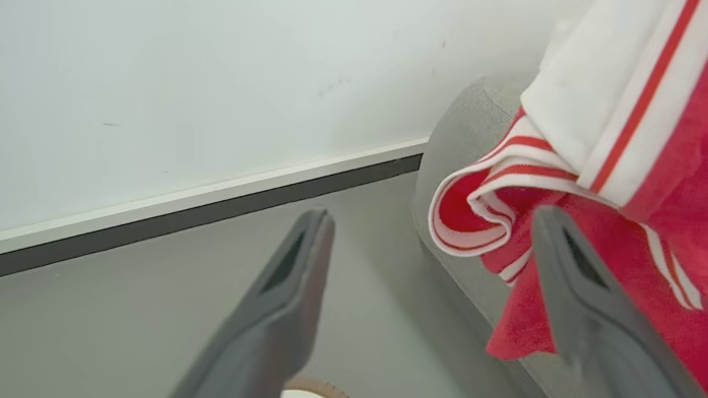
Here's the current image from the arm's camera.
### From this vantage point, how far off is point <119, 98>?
Its depth is about 620 millimeters.

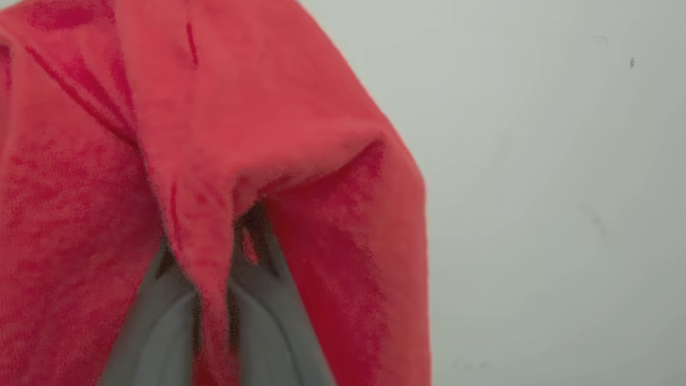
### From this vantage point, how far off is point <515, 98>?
Its depth is about 581 millimeters.

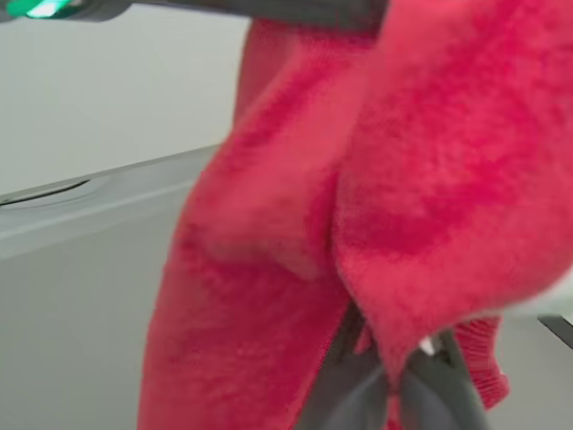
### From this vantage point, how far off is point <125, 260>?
Its depth is about 814 millimeters.

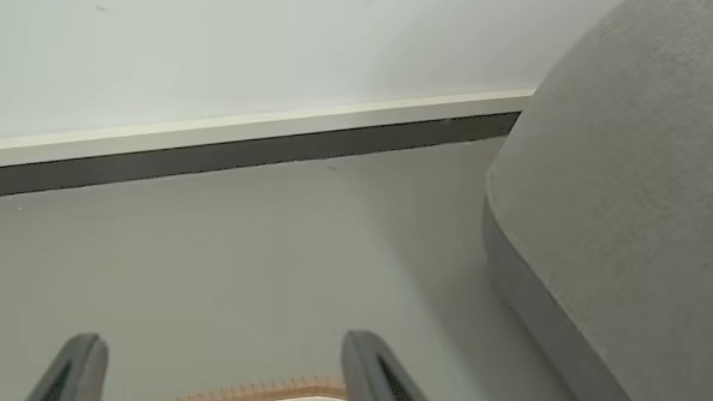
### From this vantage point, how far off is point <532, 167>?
Its depth is about 548 millimeters.

